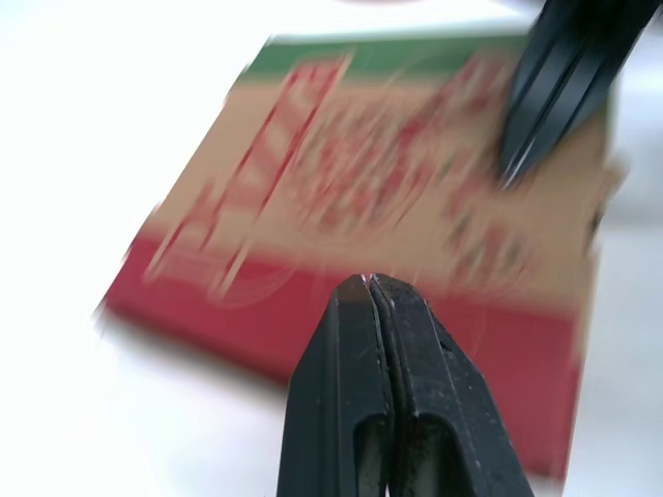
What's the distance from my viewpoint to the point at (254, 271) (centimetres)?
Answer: 17.1
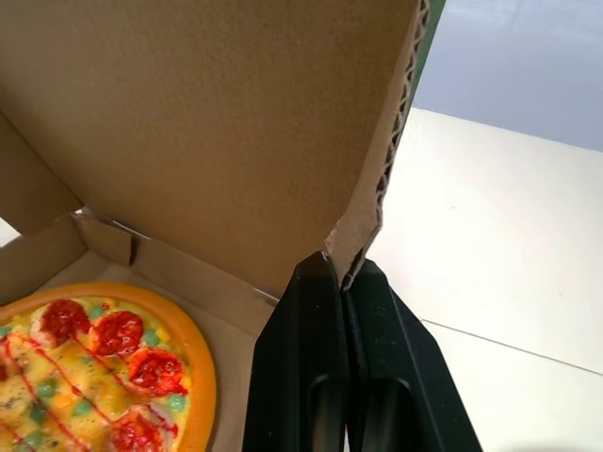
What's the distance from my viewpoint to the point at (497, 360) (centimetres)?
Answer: 27.5
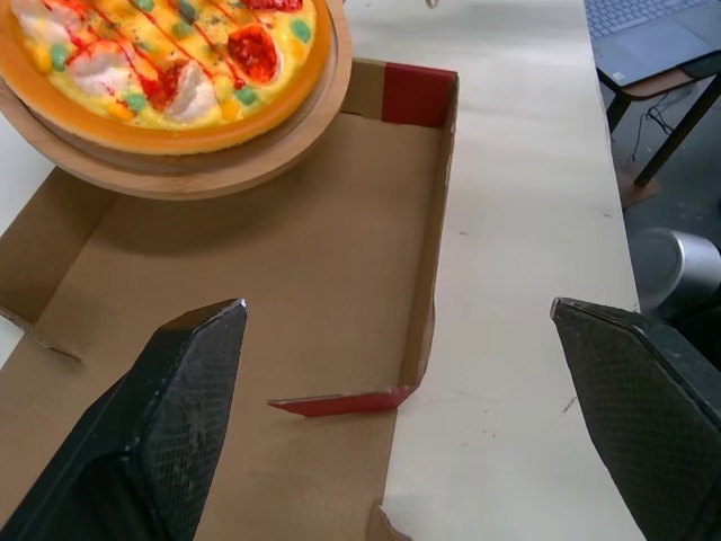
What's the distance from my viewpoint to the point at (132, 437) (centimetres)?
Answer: 5.6
